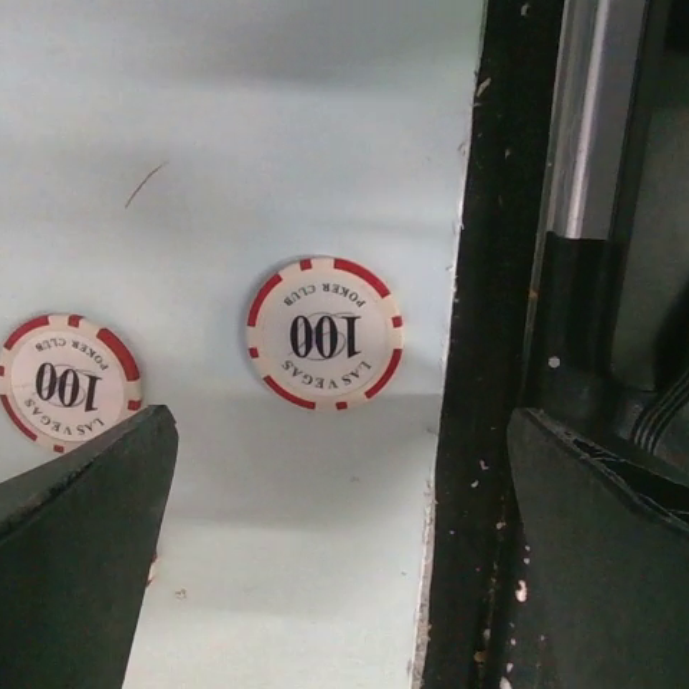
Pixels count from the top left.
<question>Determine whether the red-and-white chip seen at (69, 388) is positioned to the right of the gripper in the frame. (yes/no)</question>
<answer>no</answer>
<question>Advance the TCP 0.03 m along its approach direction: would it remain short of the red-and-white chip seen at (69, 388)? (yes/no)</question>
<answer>no</answer>
